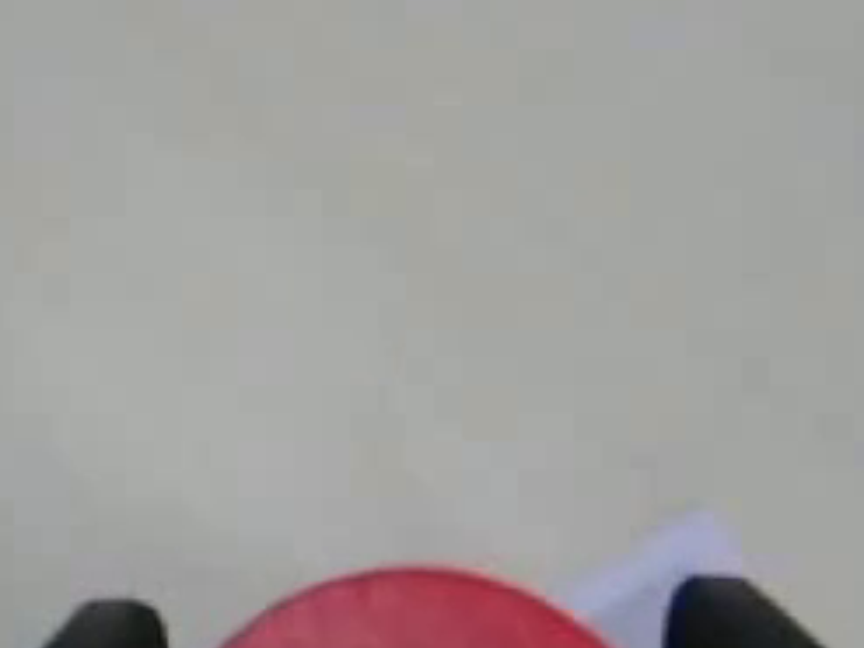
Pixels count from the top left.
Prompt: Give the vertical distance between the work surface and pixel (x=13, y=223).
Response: It's 0.0 inches up.

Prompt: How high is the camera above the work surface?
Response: The camera is at 6.2 inches.

